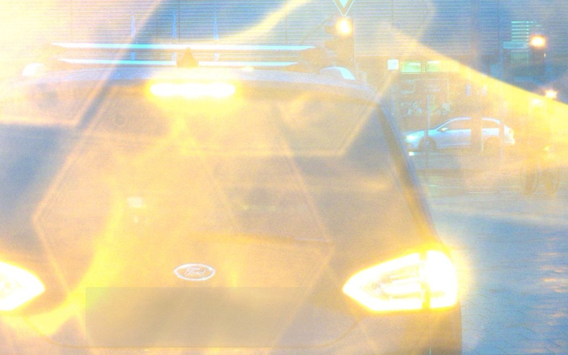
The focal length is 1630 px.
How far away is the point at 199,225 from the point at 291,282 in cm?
31

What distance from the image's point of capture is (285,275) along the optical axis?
4744mm

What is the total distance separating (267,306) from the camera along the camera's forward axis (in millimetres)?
4686

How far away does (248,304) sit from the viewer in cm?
473

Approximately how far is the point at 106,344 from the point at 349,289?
0.73m

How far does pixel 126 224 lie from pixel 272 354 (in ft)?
1.86

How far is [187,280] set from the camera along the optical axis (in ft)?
15.6

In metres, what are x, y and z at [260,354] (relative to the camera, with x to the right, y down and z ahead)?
(-0.07, 0.51, 4.71)

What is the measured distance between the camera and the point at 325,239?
476 cm

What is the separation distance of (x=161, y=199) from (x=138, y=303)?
307mm

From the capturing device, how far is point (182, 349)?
4662mm

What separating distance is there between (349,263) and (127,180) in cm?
69

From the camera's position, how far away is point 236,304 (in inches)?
186

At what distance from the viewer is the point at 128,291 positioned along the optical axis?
472cm

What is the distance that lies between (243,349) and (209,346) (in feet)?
0.32

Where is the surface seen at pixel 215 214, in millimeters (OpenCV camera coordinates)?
(-200, 107, 4765)

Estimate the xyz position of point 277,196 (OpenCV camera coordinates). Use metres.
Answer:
(-0.02, 0.06, 4.79)

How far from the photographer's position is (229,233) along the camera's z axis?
473 centimetres
